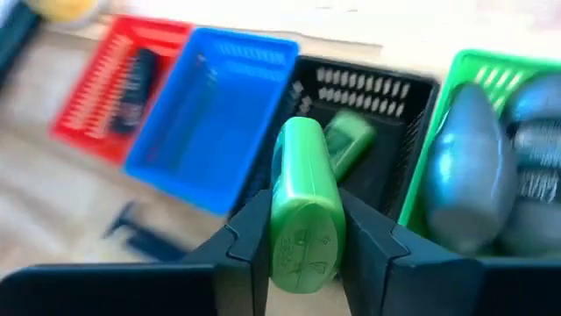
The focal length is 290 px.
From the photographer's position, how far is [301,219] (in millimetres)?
81

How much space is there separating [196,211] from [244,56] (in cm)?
16.4

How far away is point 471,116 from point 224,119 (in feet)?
0.721

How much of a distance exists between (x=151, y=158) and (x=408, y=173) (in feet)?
0.726

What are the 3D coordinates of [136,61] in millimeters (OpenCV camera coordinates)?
(-169, -114, 337)

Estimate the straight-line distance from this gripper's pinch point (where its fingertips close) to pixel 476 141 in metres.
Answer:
0.115

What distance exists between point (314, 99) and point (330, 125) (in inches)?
1.77

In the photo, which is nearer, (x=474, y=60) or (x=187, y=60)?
(x=474, y=60)

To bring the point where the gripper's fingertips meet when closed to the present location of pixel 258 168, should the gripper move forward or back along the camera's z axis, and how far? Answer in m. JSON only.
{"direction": "forward", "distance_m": 0.117}

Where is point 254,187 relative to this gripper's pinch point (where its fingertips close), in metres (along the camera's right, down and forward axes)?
(-0.030, 0.005, 0.119)

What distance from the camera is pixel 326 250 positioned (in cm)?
8.4

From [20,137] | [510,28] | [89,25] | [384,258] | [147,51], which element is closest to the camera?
[384,258]

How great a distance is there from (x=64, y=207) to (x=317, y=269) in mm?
356

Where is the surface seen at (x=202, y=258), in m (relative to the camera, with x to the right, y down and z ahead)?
(-0.016, 0.021, 0.060)

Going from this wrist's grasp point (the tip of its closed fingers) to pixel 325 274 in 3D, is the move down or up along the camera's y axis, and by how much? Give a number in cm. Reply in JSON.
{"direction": "down", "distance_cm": 1.7}

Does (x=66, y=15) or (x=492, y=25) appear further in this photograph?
(x=66, y=15)

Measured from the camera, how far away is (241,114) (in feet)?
0.989

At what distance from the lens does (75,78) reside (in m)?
0.396

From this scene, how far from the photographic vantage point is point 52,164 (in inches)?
14.00

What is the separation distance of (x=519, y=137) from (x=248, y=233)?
0.608 ft

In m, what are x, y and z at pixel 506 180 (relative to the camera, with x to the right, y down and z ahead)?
(0.126, 0.012, 0.156)

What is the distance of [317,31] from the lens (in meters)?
0.316

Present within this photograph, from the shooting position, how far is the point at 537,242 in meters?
0.152

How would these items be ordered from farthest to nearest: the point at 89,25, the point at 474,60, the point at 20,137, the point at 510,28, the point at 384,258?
the point at 89,25, the point at 20,137, the point at 510,28, the point at 474,60, the point at 384,258

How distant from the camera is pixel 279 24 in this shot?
0.333 metres

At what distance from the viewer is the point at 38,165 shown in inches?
14.24

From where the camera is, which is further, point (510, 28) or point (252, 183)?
point (510, 28)
